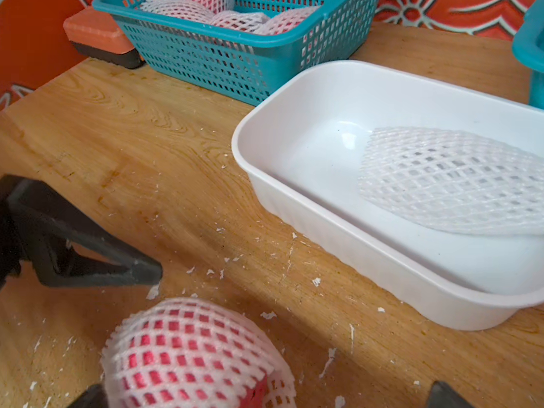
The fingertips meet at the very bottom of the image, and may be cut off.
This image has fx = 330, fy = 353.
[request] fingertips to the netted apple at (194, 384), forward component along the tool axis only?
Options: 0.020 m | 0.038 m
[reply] 0.020 m
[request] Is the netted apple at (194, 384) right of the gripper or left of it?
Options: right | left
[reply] left
